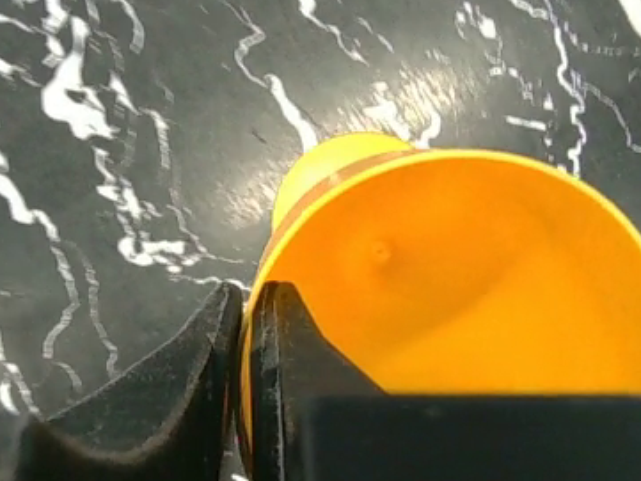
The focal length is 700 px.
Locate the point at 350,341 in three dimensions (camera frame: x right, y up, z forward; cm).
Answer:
(0.8, -2.7, 18.9)

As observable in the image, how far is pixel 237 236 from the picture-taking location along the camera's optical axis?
12.87 inches

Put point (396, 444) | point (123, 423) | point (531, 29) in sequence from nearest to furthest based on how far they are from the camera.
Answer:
point (396, 444) < point (123, 423) < point (531, 29)

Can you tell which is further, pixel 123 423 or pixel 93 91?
pixel 93 91

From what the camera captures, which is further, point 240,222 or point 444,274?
point 240,222

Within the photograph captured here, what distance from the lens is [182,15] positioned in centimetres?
32.1

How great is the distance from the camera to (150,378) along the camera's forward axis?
8.9 cm

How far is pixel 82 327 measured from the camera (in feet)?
1.118

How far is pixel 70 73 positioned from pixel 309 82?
0.385 ft

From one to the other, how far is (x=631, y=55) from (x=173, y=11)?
0.204 m

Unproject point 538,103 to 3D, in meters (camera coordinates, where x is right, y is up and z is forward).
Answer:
(0.095, 0.060, 0.305)

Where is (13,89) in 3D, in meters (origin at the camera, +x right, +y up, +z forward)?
(-0.152, 0.074, 0.334)

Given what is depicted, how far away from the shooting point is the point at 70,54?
329 mm

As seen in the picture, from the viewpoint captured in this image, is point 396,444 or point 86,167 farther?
point 86,167

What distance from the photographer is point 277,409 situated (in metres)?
0.087

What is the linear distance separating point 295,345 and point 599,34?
0.253 m

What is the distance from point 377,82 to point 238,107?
0.212 feet

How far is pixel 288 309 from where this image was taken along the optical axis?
0.122 m

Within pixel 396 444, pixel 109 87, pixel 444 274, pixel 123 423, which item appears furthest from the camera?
pixel 109 87

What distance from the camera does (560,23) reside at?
0.987 ft

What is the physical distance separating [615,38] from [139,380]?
0.911ft

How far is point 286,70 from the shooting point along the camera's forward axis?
1.040ft

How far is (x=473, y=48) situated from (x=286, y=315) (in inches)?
8.81
